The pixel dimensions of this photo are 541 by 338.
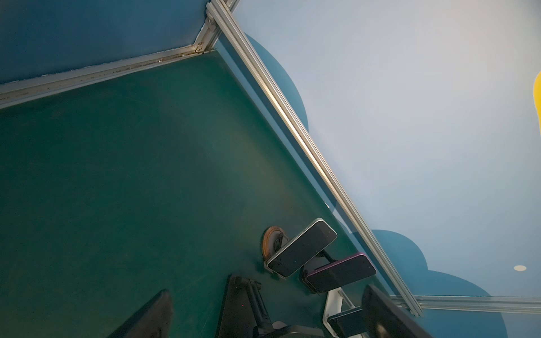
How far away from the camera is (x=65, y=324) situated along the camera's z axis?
191mm

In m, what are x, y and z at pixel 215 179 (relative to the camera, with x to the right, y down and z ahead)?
(-0.103, 0.002, 0.370)

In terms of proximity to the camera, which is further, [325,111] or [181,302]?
[325,111]

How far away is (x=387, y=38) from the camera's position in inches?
14.74

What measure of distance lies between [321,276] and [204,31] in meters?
0.618

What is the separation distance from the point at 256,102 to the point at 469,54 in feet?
1.460

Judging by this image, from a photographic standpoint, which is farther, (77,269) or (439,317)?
(439,317)

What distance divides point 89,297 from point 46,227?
84 millimetres

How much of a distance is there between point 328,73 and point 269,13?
7.16 inches

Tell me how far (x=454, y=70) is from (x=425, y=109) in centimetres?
7.4

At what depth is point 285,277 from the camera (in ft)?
1.372

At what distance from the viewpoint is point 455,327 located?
66.4 cm

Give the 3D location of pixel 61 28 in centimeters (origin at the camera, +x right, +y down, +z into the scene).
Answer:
(-25.4, -17.4, 23.3)

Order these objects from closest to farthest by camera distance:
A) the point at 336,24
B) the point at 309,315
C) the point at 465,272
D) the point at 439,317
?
the point at 336,24 < the point at 309,315 < the point at 465,272 < the point at 439,317

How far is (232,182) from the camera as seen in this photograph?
0.397 metres

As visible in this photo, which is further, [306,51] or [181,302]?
[306,51]

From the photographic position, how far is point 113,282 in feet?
0.740

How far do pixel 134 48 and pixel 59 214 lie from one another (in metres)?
0.298

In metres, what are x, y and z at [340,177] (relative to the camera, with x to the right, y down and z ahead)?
(0.226, -0.003, 0.590)

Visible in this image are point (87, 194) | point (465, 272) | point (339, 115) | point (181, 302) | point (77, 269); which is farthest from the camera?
point (465, 272)

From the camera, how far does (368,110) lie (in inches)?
18.10

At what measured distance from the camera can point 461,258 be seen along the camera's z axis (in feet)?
1.953

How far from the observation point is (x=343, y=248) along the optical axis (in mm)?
633
